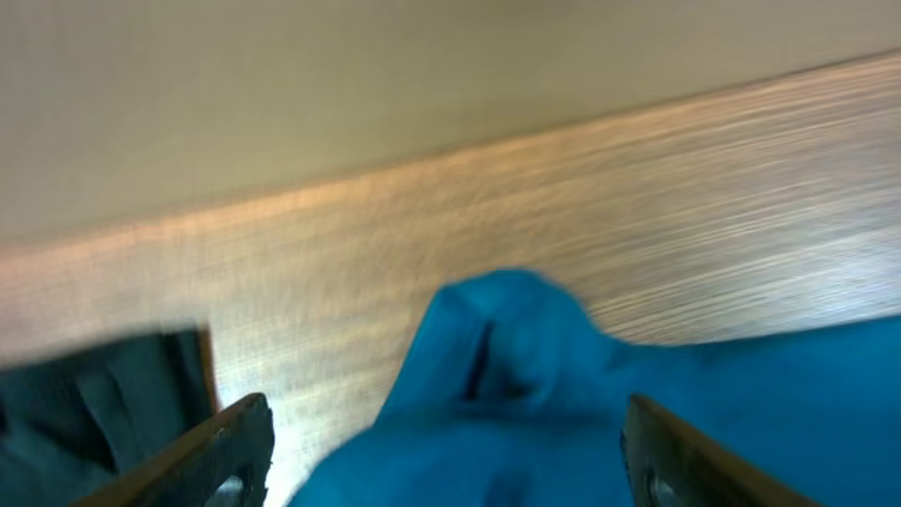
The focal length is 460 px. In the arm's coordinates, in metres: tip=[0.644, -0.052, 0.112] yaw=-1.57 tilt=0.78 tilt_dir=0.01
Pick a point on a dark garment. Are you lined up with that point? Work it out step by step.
Dark garment: at (99, 406)
Where the gripper would land, going straight down: (451, 413)
Error right in the image: about -0.140 m
Error up in the image: about 0.001 m
Image right, in the arm's axes = (cos(yaw), sin(yaw)) = (cos(-1.57), sin(-1.57)) = (0.001, -1.000)
Image up, in the arm's axes = (-sin(yaw), cos(yaw)) = (1.000, 0.001)
Move = error right * image right + error up * image up = -0.140 * (0.001, -1.000) + 0.001 * (1.000, 0.001) = (0.001, 0.140) m
New position = tip + move = (0.644, -0.052) + (0.001, 0.140) = (0.645, 0.088) m
Length of the move = sqrt(0.001^2 + 0.140^2) = 0.140 m
Lined up (within 0.02 m)? 0.140 >= 0.02, so no
